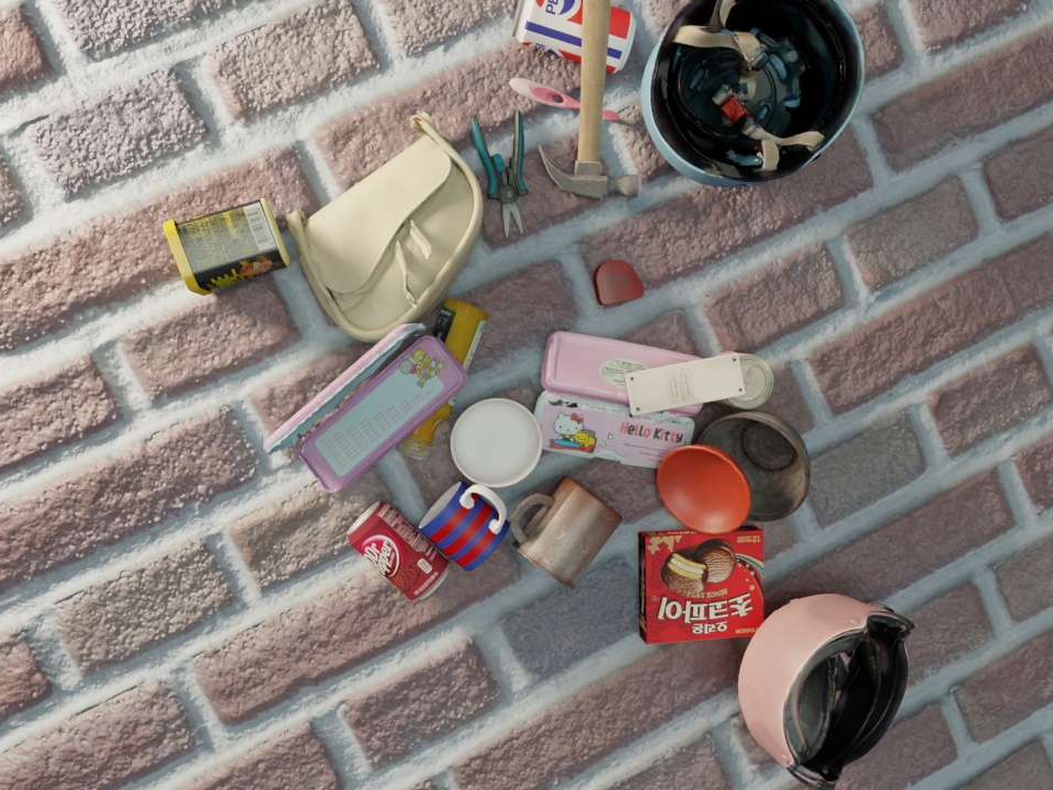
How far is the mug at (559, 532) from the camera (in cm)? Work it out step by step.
Endpoints: (522, 500), (596, 556)
Actual size ≈ 10.9 cm
Apparent size = √((596 - 522)² + (556 - 500)²) = 93 px
Focal length ≈ 1010 px
Distance from the camera = focal length × actual size / apparent size = 1010 × 10.9 / 93 = 118.4 cm
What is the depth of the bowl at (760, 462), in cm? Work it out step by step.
Endpoints: (729, 414), (795, 511)
Actual size ≈ 14.3 cm
Apparent size = √((795 - 729)² + (511 - 414)²) = 117 px
Distance from the camera = focal length × actual size / apparent size = 1010 × 14.3 / 117 = 123.4 cm
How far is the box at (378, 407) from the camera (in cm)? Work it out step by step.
Endpoints: (305, 463), (445, 344)
Actual size ≈ 20.0 cm
Apparent size = √((445 - 305)² + (463 - 344)²) = 184 px
Distance from the camera = focal length × actual size / apparent size = 1010 × 20.0 / 184 = 109.8 cm
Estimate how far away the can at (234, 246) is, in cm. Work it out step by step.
Endpoints: (175, 260), (278, 224)
Actual size ≈ 11.6 cm
Apparent size = √((278 - 175)² + (260 - 224)²) = 109 px
Distance from the camera = focal length × actual size / apparent size = 1010 × 11.6 / 109 = 107.5 cm
